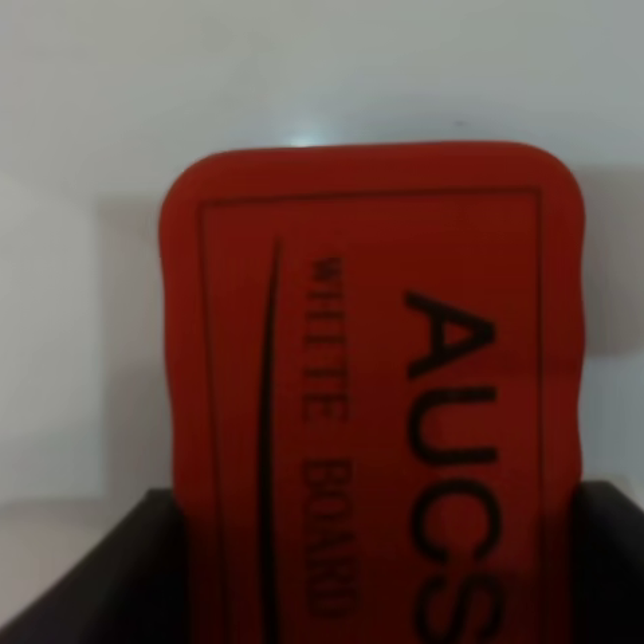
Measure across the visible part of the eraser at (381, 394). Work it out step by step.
Physical size ≈ 5.4 cm
Edges: (171, 397), (577, 392)
Apparent size = √((577 − 171)² + (397 − 392)²) = 406 px
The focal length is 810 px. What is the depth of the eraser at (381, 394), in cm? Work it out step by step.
Distance from the camera = focal length × physical size / apparent size = 810 × 5.4 / 406 = 10.8 cm
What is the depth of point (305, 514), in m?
0.111
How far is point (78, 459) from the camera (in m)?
0.124
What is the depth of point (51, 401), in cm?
12.2
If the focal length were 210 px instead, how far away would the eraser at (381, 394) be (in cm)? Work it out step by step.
Distance from the camera = focal length × physical size / apparent size = 210 × 5.4 / 406 = 2.8 cm
